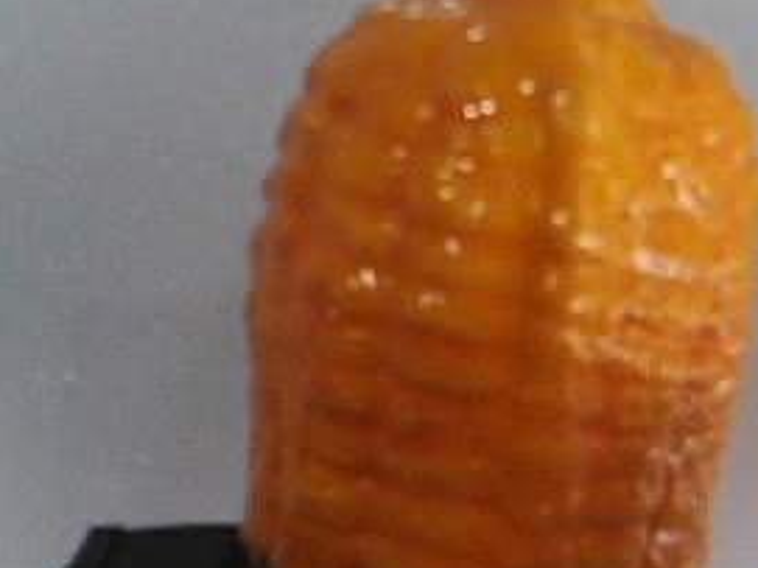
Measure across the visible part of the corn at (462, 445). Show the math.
Real size ≈ 4.1 cm
Edges: (254, 443), (723, 448)
Size in pixels = √((723 − 254)² + (448 − 443)²) = 469 px
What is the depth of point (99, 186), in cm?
16.2
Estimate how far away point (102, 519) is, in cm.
16.6
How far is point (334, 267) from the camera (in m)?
0.111
